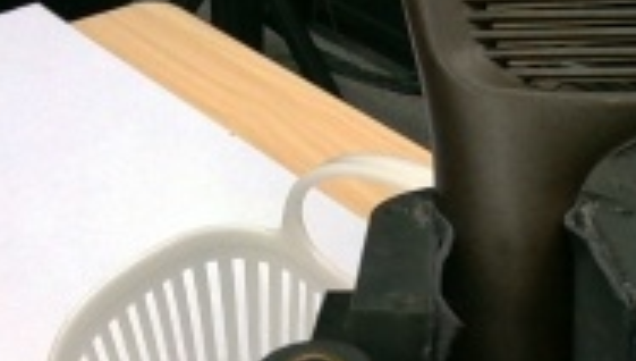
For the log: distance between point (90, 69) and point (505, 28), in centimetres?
approx 43.6 centimetres
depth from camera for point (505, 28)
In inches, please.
About 3.2 inches.
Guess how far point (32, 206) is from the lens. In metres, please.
Its depth is about 0.386 metres.
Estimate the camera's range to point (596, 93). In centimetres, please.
The camera is 7.8 centimetres from point (596, 93).
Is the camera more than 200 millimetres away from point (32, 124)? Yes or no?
Yes
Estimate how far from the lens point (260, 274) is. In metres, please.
Roughly 0.246 metres.
